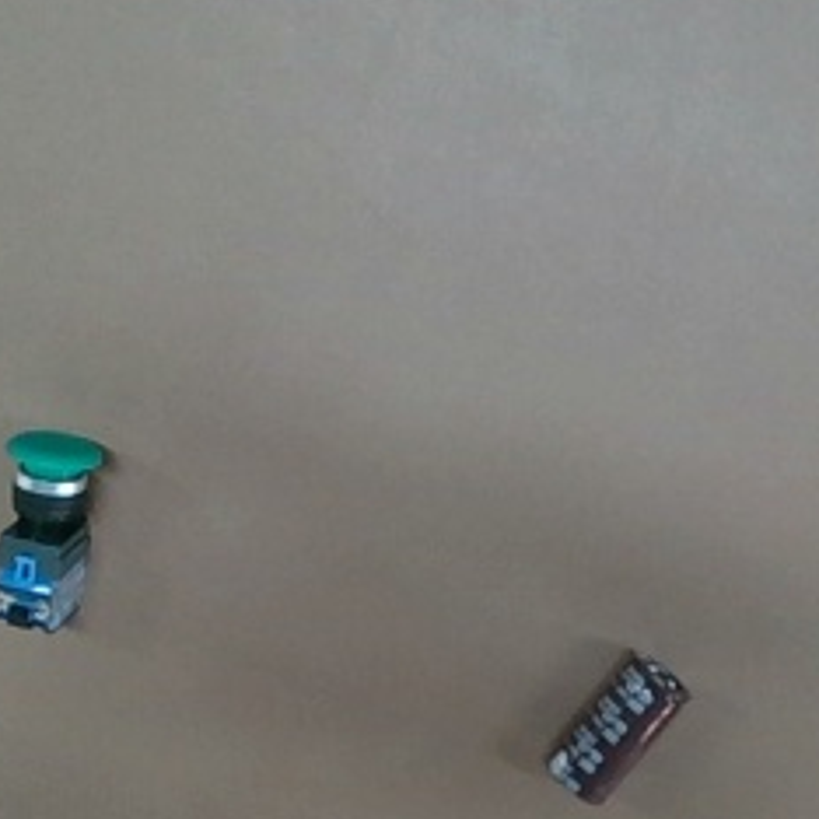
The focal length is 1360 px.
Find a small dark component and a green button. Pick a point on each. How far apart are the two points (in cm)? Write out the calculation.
Small dark component: pixel (642, 698), depth: about 56.4 cm
Green button: pixel (50, 453), depth: about 55.3 cm
Offset in the image plane: about 26.3 cm
Depth offset = 56.4 - 55.3 = 1.1 cm
Total distance = sqrt(offset in the image plane^2 + depth offset^2) = sqrt(26.3^2 + 1.1^2) = 26.3 cm
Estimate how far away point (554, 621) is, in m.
0.58
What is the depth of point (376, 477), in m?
0.58
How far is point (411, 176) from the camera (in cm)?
55.8
